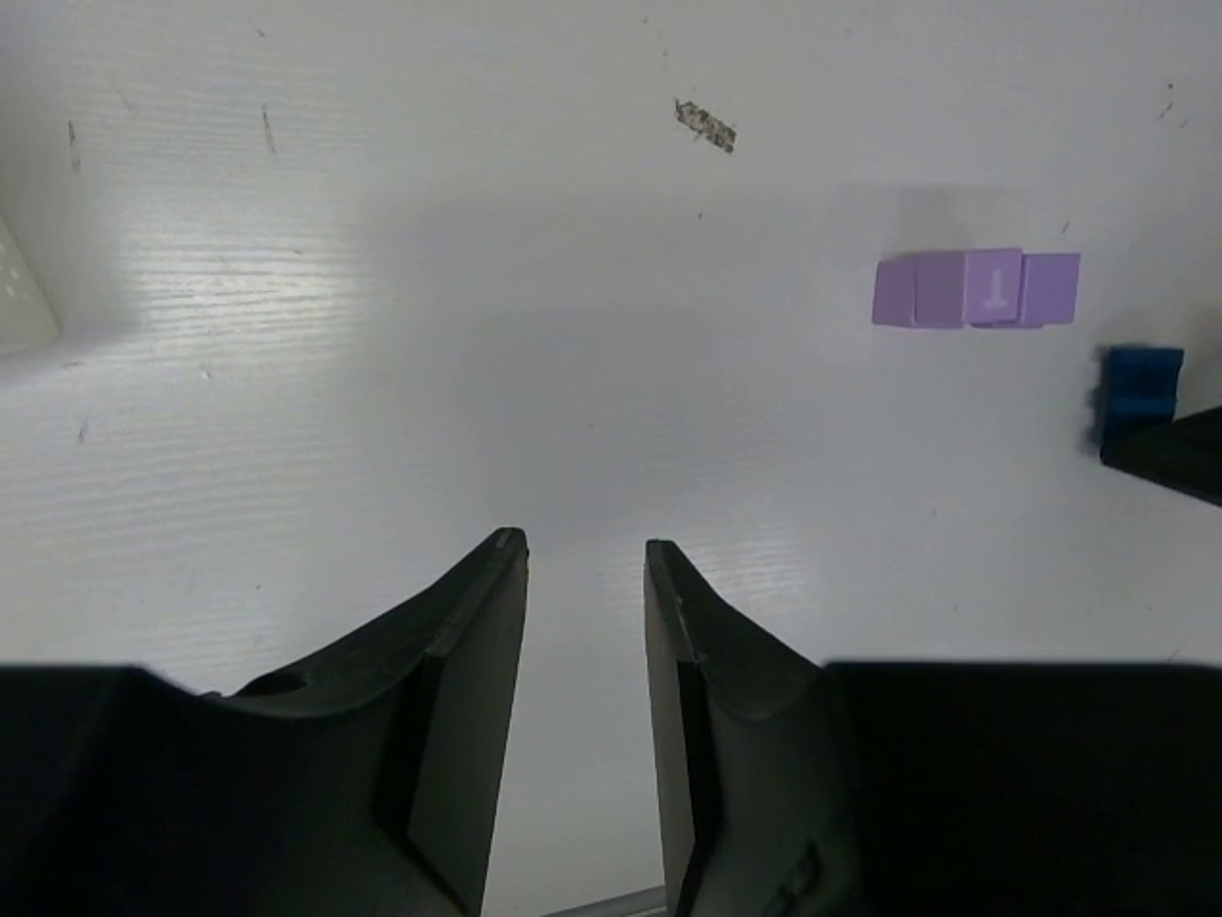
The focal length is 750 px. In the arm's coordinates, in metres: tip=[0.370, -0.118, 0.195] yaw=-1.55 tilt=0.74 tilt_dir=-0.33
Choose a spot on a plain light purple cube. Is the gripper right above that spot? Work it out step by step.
Plain light purple cube: pixel (965, 287)
Going straight down, the gripper lands at: (472, 425)
Offset right in the image ≈ 0.194 m
Offset up in the image ≈ 0.058 m
Image right, in the arm's axes = (cos(yaw), sin(yaw)) = (cos(-1.55), sin(-1.55)) = (0.021, -1.000)
Image up, in the arm's axes = (-sin(yaw), cos(yaw)) = (1.000, 0.021)
Move = offset right × image right + offset up × image up = 0.194 × (0.021, -1.000) + 0.058 × (1.000, 0.021) = (0.062, -0.193) m
Target = tip + move = (0.370, -0.118) + (0.062, -0.193) = (0.432, -0.311) m
Length of the move = √(0.062² + (-0.193)²) = 0.203 m
Lined up (within 0.02 m)? 0.203 ≥ 0.02, so no
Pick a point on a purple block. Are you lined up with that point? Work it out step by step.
Purple block: pixel (898, 276)
Going straight down, the gripper lands at: (472, 425)
Offset right in the image ≈ 0.194 m
Offset up in the image ≈ 0.065 m
Image right, in the arm's axes = (cos(yaw), sin(yaw)) = (cos(-1.55), sin(-1.55)) = (0.021, -1.000)
Image up, in the arm's axes = (-sin(yaw), cos(yaw)) = (1.000, 0.021)
Move = offset right × image right + offset up × image up = 0.194 × (0.021, -1.000) + 0.065 × (1.000, 0.021) = (0.069, -0.193) m
Target = tip + move = (0.370, -0.118) + (0.069, -0.193) = (0.439, -0.311) m
Length of the move = √(0.069² + (-0.193)²) = 0.205 m
Lined up (within 0.02 m)? 0.205 ≥ 0.02, so no
